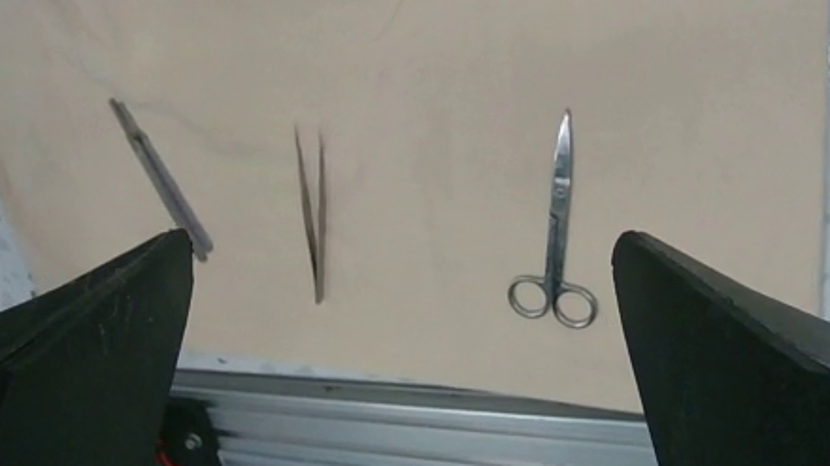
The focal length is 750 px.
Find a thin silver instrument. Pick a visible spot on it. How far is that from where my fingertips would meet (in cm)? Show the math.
Where the fingertips would meet: pixel (402, 248), depth: about 14.9 cm
Thin silver instrument: pixel (165, 185), depth: about 54.1 cm
Forward = object depth - fingertip depth = 54.1 - 14.9 = 39.2 cm
Right of the fingertips: about -17.7 cm
Down from the fingertips: about 0.2 cm
Distance = sqrt(forward^2 + right^2 + down^2) = sqrt(39.2^2 + (-17.7)^2 + 0.2^2) = 43.0 cm
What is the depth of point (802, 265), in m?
0.378
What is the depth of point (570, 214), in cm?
42.0
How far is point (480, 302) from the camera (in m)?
0.468
